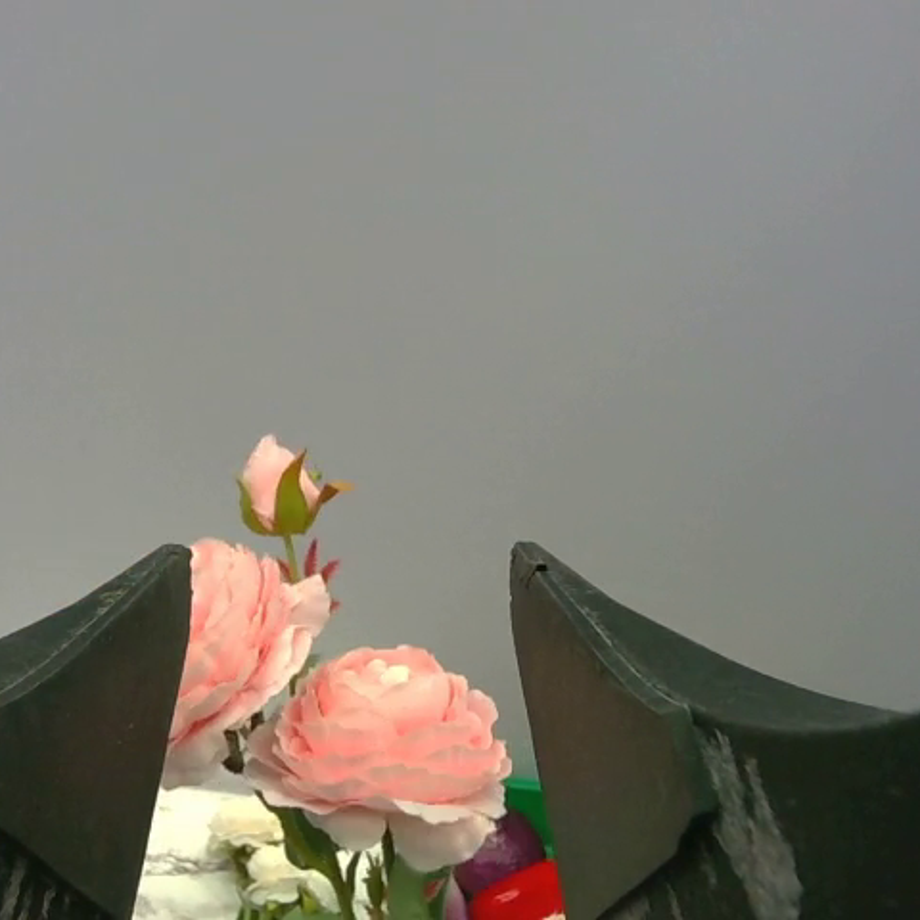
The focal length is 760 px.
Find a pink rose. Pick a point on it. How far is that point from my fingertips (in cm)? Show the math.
Where the fingertips would meet: pixel (348, 563), depth ≈ 14.9 cm
Pink rose: pixel (384, 742), depth ≈ 20.6 cm
Forward = object depth - fingertip depth = 20.6 - 14.9 = 5.7 cm
Right of the fingertips ≈ 0.7 cm
Down from the fingertips ≈ 5.7 cm
Total distance = sqrt(forward^2 + right^2 + down^2) = sqrt(5.7^2 + 0.7^2 + 5.7^2) = 8.1 cm
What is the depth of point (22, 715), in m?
0.078
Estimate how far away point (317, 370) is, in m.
0.540
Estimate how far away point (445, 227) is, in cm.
48.9
